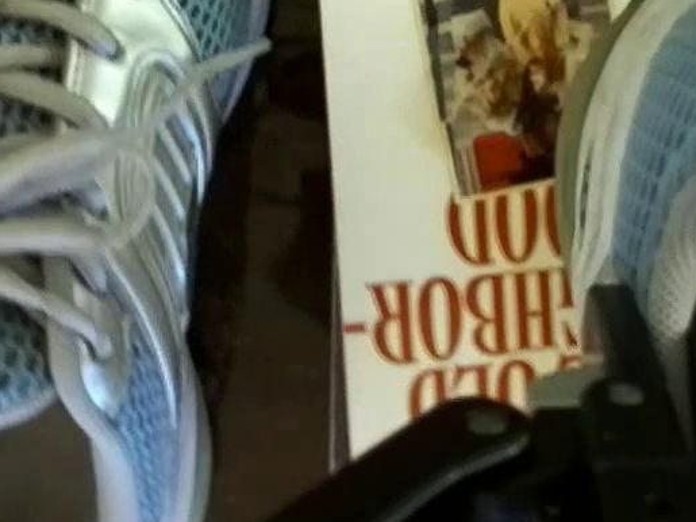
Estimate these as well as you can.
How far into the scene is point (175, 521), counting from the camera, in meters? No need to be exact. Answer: Approx. 0.26 m.
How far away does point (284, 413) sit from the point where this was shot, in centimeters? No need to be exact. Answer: Approx. 31 cm.
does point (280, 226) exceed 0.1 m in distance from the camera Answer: Yes.
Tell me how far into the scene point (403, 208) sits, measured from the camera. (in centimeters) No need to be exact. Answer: Approx. 25 cm.
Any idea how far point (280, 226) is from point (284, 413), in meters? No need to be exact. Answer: Approx. 0.06 m.
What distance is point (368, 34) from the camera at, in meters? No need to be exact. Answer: Approx. 0.24 m.
